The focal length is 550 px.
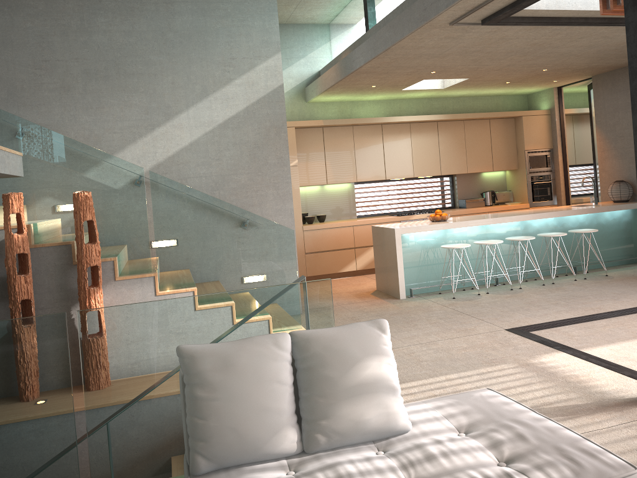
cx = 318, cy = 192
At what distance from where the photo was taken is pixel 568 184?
32.6ft

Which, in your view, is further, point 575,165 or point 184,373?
point 575,165

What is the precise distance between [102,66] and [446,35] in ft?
12.2

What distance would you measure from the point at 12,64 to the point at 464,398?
5510 mm

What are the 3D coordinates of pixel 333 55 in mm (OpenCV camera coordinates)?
(251, -2356, 9449)

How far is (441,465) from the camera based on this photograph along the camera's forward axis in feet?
6.86

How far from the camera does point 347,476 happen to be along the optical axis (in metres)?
2.05

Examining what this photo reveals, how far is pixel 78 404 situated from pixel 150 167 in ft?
8.96

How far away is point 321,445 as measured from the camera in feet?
7.51

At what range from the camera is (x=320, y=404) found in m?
2.31

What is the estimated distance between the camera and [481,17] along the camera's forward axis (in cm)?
512

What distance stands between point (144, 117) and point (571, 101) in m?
8.48

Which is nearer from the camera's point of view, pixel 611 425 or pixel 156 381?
pixel 156 381

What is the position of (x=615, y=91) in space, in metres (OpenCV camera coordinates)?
(4.63, -1.58, 8.56)

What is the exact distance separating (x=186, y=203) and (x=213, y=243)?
427 millimetres

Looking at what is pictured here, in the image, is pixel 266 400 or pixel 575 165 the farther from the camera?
pixel 575 165

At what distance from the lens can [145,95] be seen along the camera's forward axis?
614 centimetres

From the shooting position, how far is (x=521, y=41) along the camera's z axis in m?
6.19

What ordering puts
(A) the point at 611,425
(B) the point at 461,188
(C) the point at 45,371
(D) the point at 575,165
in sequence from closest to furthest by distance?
(C) the point at 45,371
(A) the point at 611,425
(B) the point at 461,188
(D) the point at 575,165

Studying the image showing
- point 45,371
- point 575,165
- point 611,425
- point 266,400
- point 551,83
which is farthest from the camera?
point 575,165

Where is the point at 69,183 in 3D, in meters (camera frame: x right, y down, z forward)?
(-2.12, -0.08, 4.69)

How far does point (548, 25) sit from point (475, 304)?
312 centimetres

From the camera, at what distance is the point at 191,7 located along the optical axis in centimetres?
629
